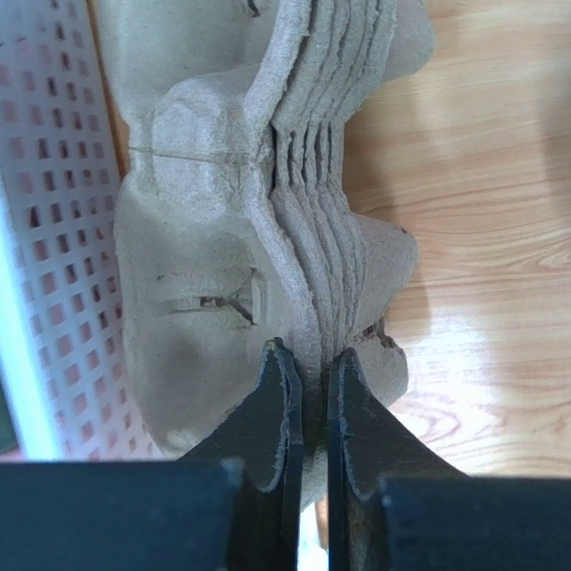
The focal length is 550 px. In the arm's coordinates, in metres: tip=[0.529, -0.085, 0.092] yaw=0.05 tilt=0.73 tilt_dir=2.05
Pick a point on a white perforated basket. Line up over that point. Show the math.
White perforated basket: at (0, 33)
Going straight down, the gripper lands at: (388, 298)
Gap right in the image ≈ -0.097 m
Gap up in the image ≈ 0.089 m
Image right, in the arm's axes = (cos(yaw), sin(yaw)) = (cos(0.05), sin(0.05)) = (0.999, 0.050)
Image up, in the arm's axes = (-sin(yaw), cos(yaw)) = (-0.050, 0.999)
Move = gap right × image right + gap up × image up = -0.097 × (0.999, 0.050) + 0.089 × (-0.050, 0.999) = (-0.101, 0.084) m
Goal = tip + move = (0.529, -0.085) + (-0.101, 0.084) = (0.428, -0.001) m
Length of the move = √((-0.101)² + 0.084²) = 0.131 m
Already lined up (within 0.02 m)? 0.131 ≥ 0.02, so no
